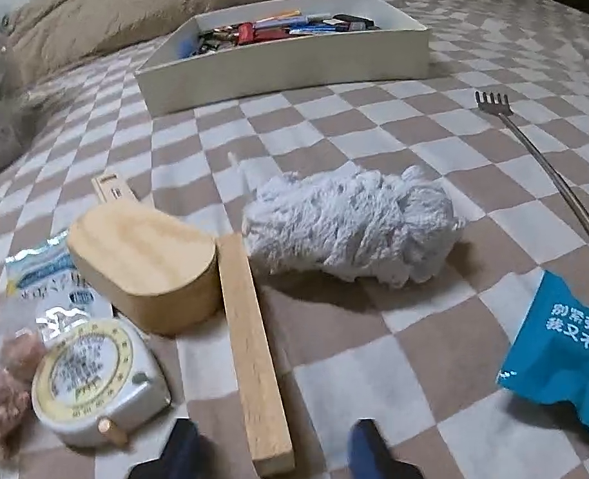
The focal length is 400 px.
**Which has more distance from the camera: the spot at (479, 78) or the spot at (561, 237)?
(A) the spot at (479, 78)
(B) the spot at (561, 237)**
A

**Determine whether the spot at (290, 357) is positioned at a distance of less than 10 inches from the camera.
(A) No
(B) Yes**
B

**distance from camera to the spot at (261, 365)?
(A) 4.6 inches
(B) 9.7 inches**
A

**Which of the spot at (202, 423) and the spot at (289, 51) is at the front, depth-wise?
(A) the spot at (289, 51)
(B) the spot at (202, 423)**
B

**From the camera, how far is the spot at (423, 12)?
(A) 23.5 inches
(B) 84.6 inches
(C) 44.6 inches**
A

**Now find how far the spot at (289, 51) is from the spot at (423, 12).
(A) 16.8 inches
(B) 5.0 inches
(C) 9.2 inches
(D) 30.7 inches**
A

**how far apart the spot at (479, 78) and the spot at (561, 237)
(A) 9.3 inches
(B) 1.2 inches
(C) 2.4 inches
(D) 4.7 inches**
A

